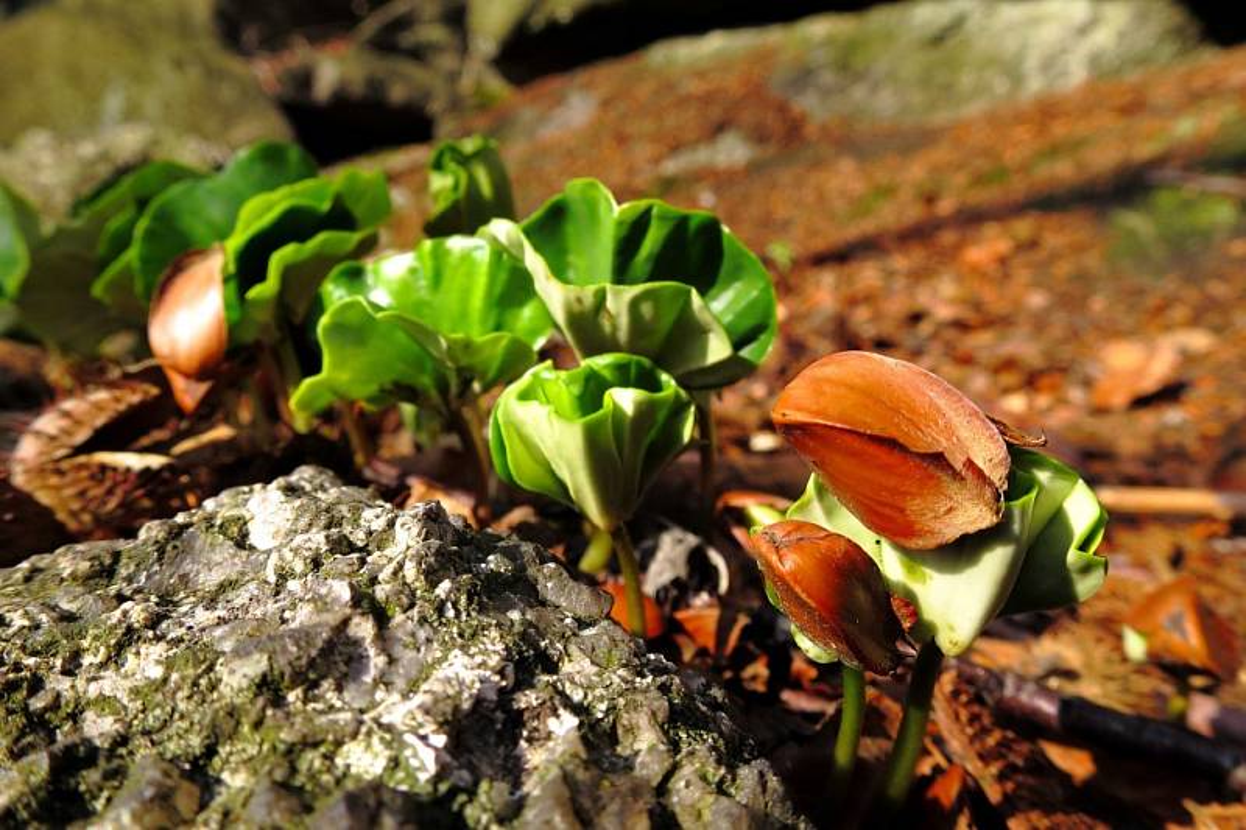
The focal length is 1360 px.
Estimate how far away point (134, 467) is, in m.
0.126
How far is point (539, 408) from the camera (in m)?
0.098
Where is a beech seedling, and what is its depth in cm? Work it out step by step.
Position in the image: (427, 334)
Opposite edges: (296, 390), (542, 305)
Span in pixels = sqrt((542 - 296)^2 + (390 - 305)^2) = 260 px
Physical span ≈ 2.3 cm
Distance = focal length * physical span / span in pixels = 1360 * 2.3 / 260 = 12.0 cm
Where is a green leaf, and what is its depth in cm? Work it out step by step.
Position in the image: (988, 555)
Opposite edges: (791, 517), (1097, 542)
Span in pixels = sqrt((1097 - 791)^2 + (542 - 517)^2) = 307 px
Physical span ≈ 2.0 cm
Distance = focal length * physical span / span in pixels = 1360 * 2.0 / 307 = 8.9 cm
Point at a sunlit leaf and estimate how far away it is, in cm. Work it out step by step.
Position in the image: (648, 282)
Opposite edges: (499, 220), (770, 341)
Span in pixels = sqrt((770 - 499)^2 + (341 - 220)^2) = 297 px
Physical span ≈ 2.6 cm
Distance = focal length * physical span / span in pixels = 1360 * 2.6 / 297 = 11.9 cm
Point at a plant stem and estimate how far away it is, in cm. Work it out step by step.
Position in the image: (911, 729)
Opposite edges: (888, 815), (933, 640)
Span in pixels = sqrt((933 - 888)^2 + (815 - 640)^2) = 181 px
Physical span ≈ 1.3 cm
Distance = focal length * physical span / span in pixels = 1360 * 1.3 / 181 = 9.8 cm
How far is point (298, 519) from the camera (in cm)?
9.7
